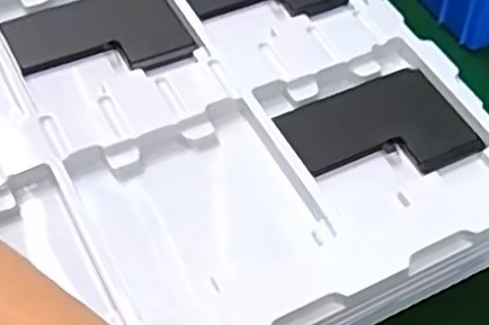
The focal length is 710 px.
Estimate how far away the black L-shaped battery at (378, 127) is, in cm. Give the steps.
Opposite edges: (273, 119), (485, 145)
Physical size: about 11.0 cm
Size in pixels = sqrt((485 - 273)^2 + (145 - 119)^2) = 214 px
Distance = focal length * physical size / size in pixels = 710 * 11.0 / 214 = 36.5 cm
